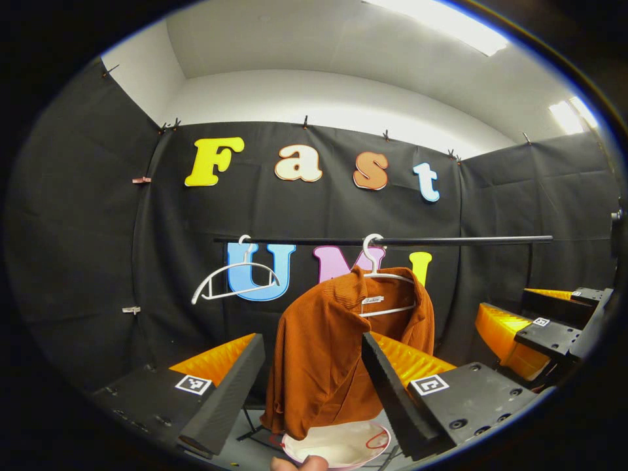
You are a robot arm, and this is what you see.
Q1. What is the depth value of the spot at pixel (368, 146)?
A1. Approx. 110.9 cm.

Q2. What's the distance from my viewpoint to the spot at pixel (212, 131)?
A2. Approx. 95.7 cm.

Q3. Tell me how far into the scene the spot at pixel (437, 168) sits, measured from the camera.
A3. Approx. 114.9 cm.

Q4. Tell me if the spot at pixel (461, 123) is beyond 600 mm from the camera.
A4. Yes.

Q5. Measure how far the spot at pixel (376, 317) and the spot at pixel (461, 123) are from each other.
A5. Approx. 220.7 cm.

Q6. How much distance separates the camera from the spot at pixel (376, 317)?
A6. Approx. 42.7 cm.

